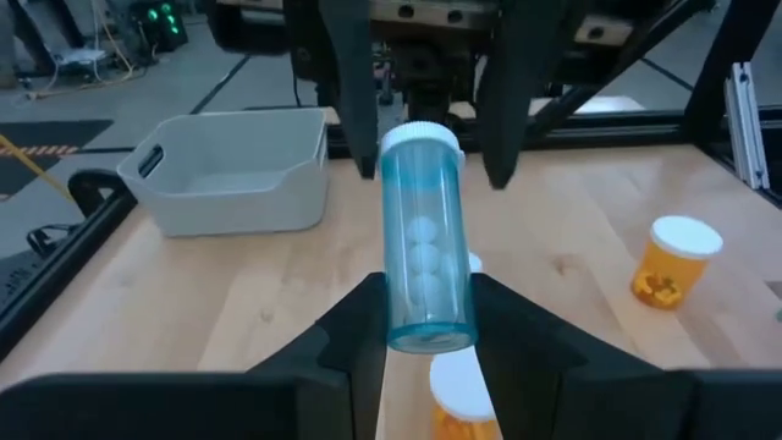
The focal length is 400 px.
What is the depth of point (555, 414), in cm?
6.1
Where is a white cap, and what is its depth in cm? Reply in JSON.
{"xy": [686, 237], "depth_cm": 29.1}
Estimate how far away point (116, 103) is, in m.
3.00
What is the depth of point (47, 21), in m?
3.34
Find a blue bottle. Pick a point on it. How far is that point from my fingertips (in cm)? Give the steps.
Where the fingertips would meet: pixel (431, 293), depth: about 11.0 cm
Blue bottle: pixel (422, 157), depth: about 11.2 cm
Forward = object depth - fingertip depth = 11.2 - 11.0 = 0.2 cm
Right of the fingertips: about -0.2 cm
Down from the fingertips: about -3.8 cm
Distance = sqrt(forward^2 + right^2 + down^2) = sqrt(0.2^2 + (-0.2)^2 + (-3.8)^2) = 3.8 cm
